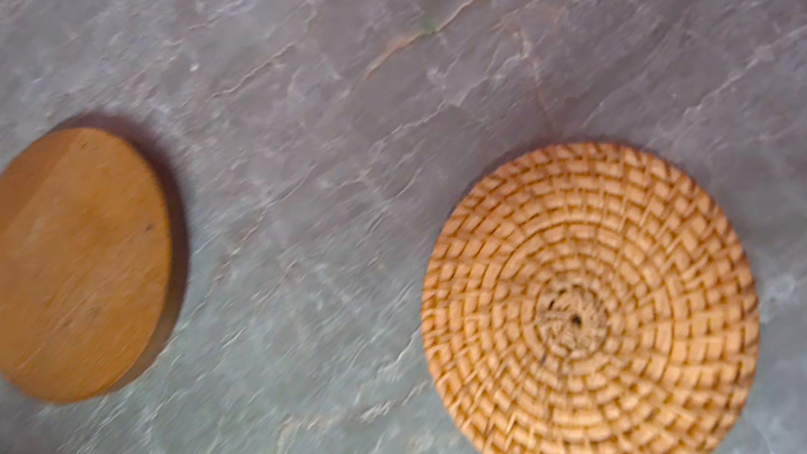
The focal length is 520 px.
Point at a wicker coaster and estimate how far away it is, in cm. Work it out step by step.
Position in the image: (591, 302)
Edges: (426, 353), (752, 283)
Span in pixels = √((752 - 426)² + (353 - 283)²) = 333 px
Actual span ≈ 10.6 cm
Distance from the camera = focal length · actual span / span in pixels = 520 · 10.6 / 333 = 16.6 cm
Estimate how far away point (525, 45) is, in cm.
18.6
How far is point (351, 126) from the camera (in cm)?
20.2
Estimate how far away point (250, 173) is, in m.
0.21
